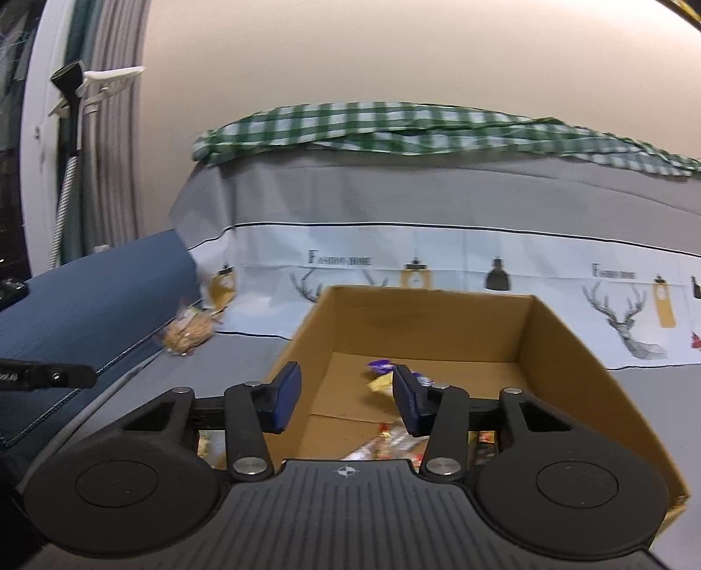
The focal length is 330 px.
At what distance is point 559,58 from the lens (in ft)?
1.889

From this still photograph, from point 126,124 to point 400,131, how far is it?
89.0 centimetres

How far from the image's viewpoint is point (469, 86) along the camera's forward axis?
66.7 cm

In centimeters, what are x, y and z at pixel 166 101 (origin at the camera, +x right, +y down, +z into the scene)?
(-59.5, -63.1, 82.2)

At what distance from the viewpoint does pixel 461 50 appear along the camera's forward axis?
639mm

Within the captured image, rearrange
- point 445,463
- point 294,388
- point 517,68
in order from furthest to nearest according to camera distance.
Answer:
point 517,68 > point 294,388 > point 445,463

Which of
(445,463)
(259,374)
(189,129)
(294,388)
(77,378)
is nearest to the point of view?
(445,463)

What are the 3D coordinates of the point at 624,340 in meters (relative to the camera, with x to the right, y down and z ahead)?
(0.545, 0.092, 0.469)

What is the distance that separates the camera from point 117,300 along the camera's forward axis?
0.396 m

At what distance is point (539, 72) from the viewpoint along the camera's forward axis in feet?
1.989

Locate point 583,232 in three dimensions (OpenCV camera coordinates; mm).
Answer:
(506, -131, 560)

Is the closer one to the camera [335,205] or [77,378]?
[77,378]

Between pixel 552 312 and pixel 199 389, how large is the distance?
0.456 meters

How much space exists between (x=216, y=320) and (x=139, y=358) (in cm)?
15.5

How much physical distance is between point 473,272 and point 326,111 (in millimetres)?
468

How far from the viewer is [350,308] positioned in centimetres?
42.6

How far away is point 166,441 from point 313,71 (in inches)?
36.24

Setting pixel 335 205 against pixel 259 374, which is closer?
pixel 259 374

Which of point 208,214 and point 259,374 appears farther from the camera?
point 208,214

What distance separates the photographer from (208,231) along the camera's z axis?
0.625 meters

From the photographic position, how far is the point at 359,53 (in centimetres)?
69.4

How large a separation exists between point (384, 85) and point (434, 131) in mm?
241

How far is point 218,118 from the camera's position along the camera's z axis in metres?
0.817
